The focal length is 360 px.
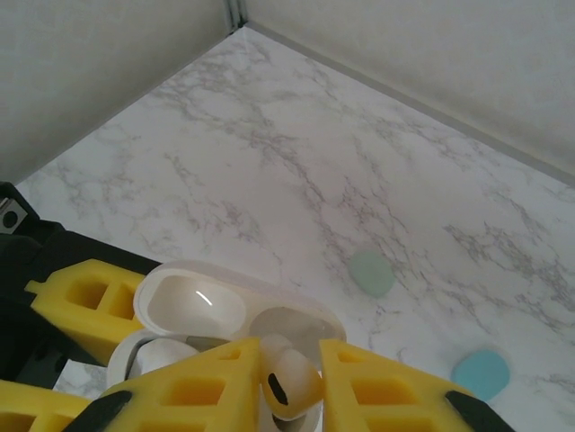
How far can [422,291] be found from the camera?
436 mm

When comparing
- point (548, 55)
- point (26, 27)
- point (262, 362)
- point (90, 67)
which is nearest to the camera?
point (262, 362)

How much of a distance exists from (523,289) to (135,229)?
0.516 meters

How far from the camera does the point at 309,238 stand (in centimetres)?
48.2

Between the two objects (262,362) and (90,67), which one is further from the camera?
(90,67)

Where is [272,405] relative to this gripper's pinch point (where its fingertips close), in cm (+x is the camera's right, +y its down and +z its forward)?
(-0.4, 0.9, -1.0)

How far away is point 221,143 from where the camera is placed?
0.576 m

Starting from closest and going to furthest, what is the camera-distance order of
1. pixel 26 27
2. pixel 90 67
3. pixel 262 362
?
pixel 262 362 < pixel 26 27 < pixel 90 67

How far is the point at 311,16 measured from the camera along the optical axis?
65.1cm

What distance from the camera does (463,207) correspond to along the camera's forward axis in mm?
491

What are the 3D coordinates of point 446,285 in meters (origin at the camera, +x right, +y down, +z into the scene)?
(0.196, 0.083, 0.438)

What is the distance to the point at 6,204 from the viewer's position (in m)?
0.124

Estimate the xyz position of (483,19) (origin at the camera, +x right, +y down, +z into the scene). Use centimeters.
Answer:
(25.6, -26.0, 45.8)

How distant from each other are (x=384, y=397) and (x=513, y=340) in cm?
42.0

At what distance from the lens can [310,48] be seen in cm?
69.2

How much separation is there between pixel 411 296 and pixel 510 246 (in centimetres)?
15.4

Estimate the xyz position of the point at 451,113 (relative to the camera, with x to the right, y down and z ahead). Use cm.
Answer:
(27.2, -17.4, 58.4)

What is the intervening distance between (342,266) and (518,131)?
1.155ft

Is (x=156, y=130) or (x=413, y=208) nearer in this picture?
(x=413, y=208)

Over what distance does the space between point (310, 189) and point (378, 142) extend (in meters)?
0.139

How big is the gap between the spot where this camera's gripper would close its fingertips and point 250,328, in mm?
13

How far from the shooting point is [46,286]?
0.103 metres

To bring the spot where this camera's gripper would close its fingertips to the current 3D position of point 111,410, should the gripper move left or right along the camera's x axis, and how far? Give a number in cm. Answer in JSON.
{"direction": "left", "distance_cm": 2.9}

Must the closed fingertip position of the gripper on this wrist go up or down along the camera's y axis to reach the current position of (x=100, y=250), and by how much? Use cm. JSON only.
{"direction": "up", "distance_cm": 2.5}

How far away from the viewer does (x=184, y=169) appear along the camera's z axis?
1.817ft

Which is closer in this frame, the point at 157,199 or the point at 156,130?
the point at 157,199
